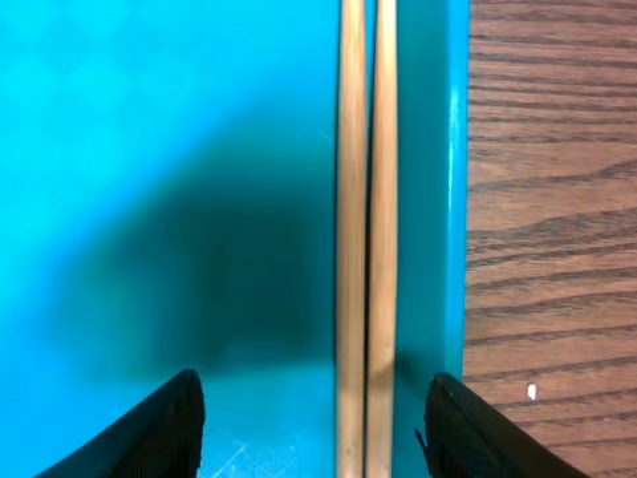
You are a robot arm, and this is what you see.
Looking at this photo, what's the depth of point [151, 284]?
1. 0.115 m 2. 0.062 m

1

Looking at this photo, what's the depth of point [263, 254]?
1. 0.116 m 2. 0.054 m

1

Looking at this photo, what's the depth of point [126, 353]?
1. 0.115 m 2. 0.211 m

1

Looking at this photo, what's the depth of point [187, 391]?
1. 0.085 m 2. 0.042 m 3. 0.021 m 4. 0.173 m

1

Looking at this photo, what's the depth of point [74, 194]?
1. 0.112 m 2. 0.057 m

1

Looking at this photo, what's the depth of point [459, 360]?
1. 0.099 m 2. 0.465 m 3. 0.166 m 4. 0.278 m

1

